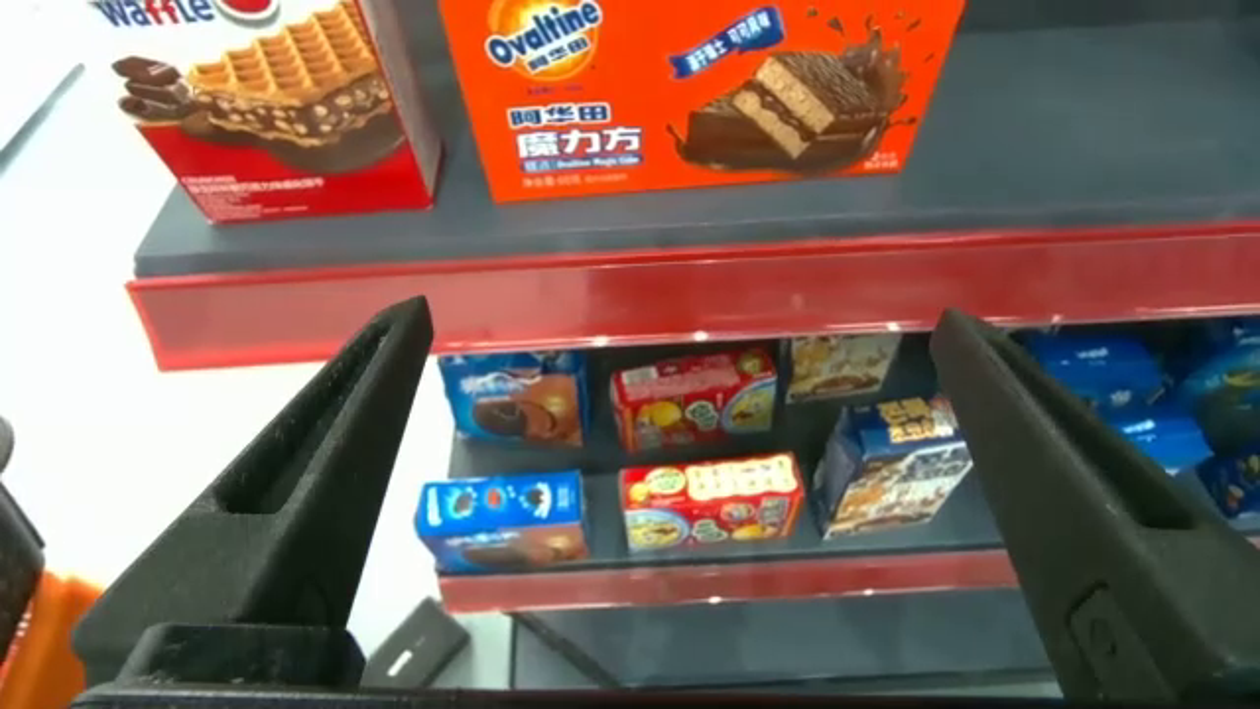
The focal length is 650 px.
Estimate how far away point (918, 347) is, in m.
0.64
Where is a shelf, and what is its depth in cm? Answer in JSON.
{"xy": [1103, 188], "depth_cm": 24.9}
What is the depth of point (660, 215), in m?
0.24
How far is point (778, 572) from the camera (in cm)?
56.2
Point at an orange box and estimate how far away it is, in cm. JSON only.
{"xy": [701, 89], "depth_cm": 21.8}
